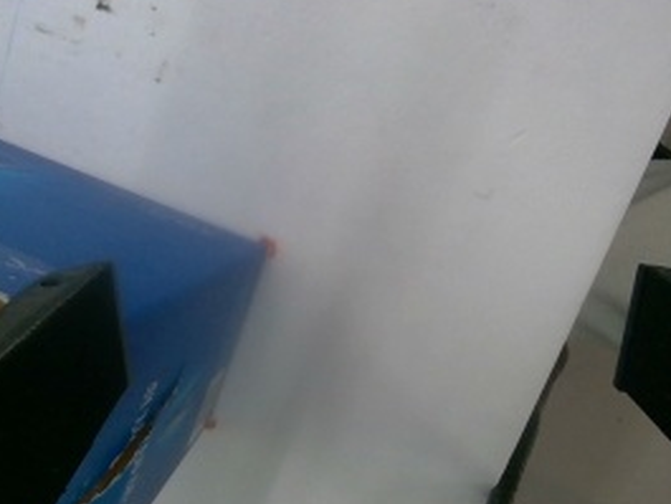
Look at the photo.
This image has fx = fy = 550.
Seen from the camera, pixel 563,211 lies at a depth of 25.2 cm.
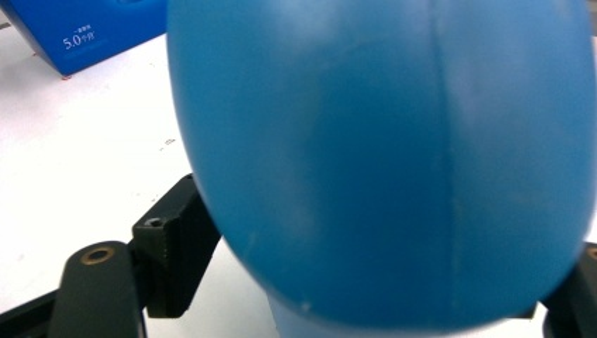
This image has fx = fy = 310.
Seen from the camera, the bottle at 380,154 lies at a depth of 4.9 cm.
